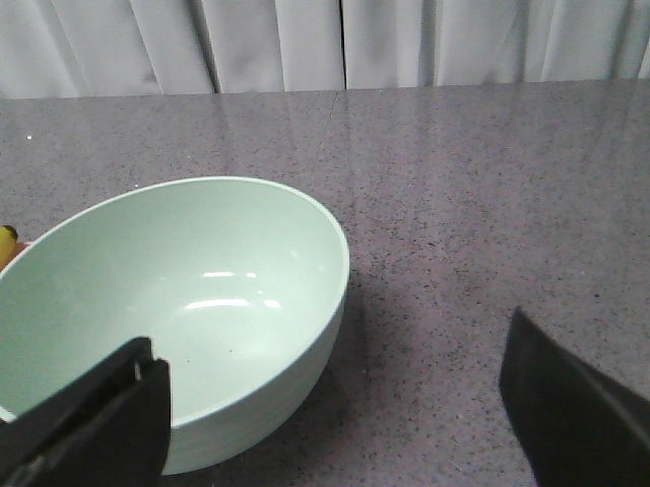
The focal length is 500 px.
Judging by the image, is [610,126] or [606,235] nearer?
[606,235]

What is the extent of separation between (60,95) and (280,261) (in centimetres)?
63.1

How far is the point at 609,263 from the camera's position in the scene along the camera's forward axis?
390mm

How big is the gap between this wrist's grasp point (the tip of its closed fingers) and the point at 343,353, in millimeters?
231

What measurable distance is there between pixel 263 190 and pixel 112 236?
107 mm

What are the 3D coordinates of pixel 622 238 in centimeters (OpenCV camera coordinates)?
(24.4, 0.6, 41.0)

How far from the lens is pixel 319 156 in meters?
0.57

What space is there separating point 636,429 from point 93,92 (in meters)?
0.85

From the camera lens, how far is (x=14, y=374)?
0.26m

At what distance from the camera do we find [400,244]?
431 mm

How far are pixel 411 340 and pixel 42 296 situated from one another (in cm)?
23.7

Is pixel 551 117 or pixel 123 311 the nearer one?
pixel 123 311

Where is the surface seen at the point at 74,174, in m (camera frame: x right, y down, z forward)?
(-0.288, -0.067, 0.587)

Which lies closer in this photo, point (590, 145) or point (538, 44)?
point (590, 145)

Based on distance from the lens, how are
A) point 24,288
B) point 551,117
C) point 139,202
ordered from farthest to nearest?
point 551,117, point 139,202, point 24,288

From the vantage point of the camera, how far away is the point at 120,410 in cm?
9.3

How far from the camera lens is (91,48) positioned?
737mm

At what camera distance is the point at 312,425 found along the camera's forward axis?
0.985ft

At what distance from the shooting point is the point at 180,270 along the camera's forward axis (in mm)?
367

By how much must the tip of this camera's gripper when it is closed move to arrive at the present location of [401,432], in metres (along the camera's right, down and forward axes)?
(0.043, 0.085, 0.175)

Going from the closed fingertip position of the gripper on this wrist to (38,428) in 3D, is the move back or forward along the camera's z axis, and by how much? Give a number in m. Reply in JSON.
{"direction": "back", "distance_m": 0.040}

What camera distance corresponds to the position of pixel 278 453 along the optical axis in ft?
0.95

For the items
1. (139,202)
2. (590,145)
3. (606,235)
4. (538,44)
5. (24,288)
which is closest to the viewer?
(24,288)

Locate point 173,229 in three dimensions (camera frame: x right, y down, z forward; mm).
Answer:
(-106, -1, 358)

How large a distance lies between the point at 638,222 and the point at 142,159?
0.52 m

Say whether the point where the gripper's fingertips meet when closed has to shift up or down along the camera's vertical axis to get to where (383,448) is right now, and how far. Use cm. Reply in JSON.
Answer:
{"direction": "down", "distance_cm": 9.1}

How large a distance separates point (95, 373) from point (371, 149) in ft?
1.65
